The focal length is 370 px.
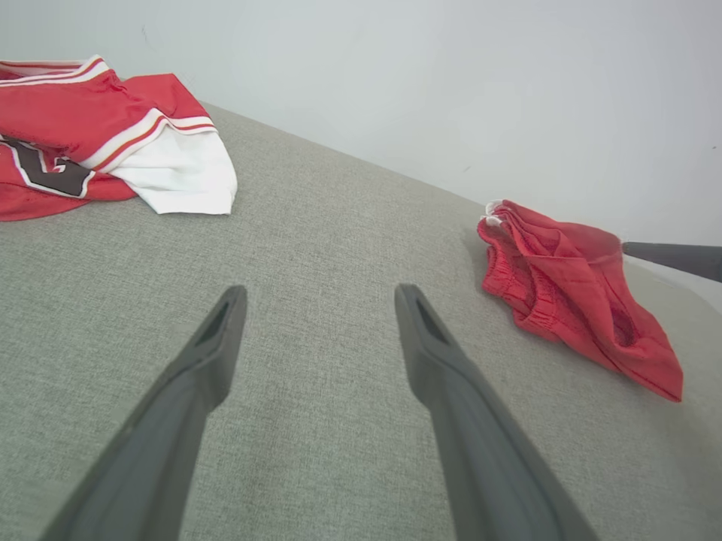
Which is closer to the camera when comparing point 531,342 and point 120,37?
point 531,342

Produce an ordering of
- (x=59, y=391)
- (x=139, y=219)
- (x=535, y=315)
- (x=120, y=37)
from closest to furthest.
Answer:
(x=59, y=391) < (x=139, y=219) < (x=535, y=315) < (x=120, y=37)

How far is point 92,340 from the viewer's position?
0.181m

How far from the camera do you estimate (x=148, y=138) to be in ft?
0.895

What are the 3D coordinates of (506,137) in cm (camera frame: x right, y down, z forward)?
(24.9, -22.9, 67.3)

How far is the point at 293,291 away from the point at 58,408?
14.9 centimetres

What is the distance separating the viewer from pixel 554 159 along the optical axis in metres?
0.696

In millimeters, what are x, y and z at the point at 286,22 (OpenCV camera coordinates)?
(-113, -378, 555)

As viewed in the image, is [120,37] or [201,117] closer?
[201,117]

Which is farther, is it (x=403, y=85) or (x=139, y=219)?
(x=403, y=85)

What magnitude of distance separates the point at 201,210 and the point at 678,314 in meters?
0.588

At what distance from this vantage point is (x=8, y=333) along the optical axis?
0.166 m

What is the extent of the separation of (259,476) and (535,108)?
68.6 cm

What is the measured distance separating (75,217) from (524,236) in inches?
14.01

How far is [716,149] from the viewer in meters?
0.686

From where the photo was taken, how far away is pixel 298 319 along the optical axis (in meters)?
0.240

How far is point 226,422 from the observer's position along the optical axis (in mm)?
183

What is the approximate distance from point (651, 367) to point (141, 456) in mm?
370

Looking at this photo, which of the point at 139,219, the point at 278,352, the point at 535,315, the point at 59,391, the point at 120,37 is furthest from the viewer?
the point at 120,37

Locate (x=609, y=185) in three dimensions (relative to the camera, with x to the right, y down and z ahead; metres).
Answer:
(0.454, -0.156, 0.725)

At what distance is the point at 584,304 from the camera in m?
0.301

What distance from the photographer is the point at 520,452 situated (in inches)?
2.50

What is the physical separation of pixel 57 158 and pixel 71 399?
0.174 meters
